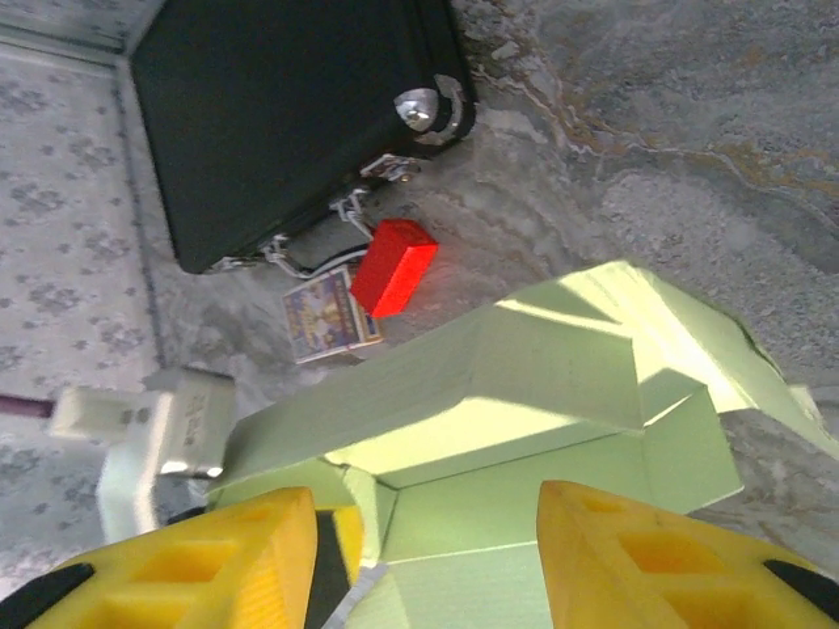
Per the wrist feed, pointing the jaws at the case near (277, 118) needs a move up.
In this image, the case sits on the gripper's left.
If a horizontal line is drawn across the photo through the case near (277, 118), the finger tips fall below it.
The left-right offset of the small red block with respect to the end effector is 16 mm left.
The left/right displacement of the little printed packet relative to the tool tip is 74 mm left.
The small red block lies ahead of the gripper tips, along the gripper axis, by 235 mm.
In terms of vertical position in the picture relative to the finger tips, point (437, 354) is further up.
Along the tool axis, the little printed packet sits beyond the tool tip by 283 mm.
